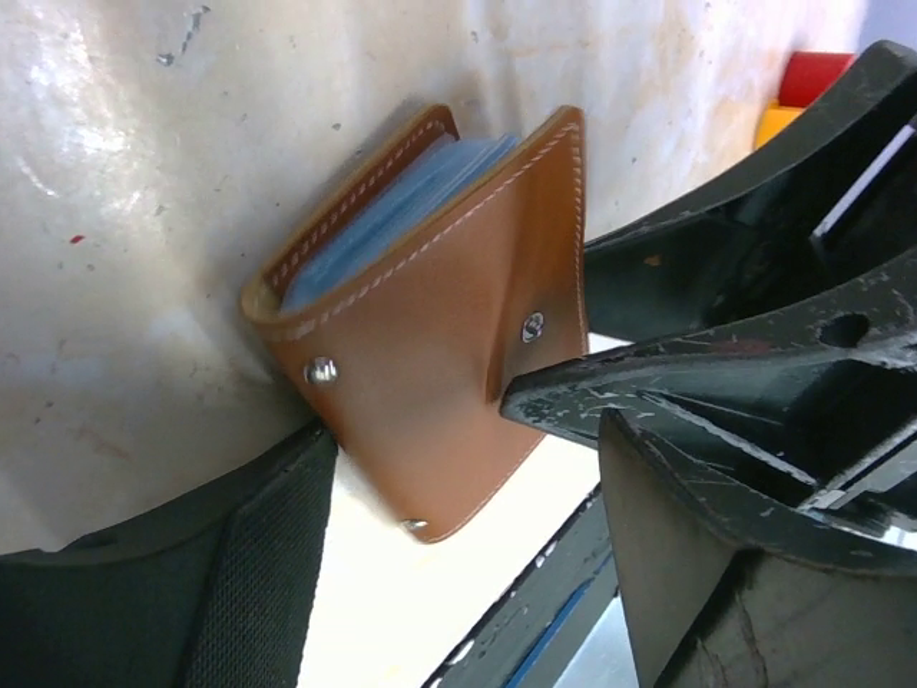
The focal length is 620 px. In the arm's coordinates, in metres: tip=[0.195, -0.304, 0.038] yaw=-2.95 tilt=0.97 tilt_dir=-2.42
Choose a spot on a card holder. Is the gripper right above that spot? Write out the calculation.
Card holder: at (401, 347)
Spot straight below the gripper: (443, 413)
Error right in the image ~ -0.015 m
Error up in the image ~ 0.024 m
Image right, in the arm's axes = (cos(yaw), sin(yaw)) = (cos(-2.95), sin(-2.95)) = (-0.982, -0.190)
Image up, in the arm's axes = (-sin(yaw), cos(yaw)) = (0.190, -0.982)
Move = error right * image right + error up * image up = -0.015 * (-0.982, -0.190) + 0.024 * (0.190, -0.982) = (0.019, -0.021) m
Target = tip + move = (0.195, -0.304) + (0.019, -0.021) = (0.214, -0.325) m
Length of the move = sqrt(0.019**2 + (-0.021)**2) = 0.028 m
Lined up (within 0.02 m)? 0.028 >= 0.02, so no
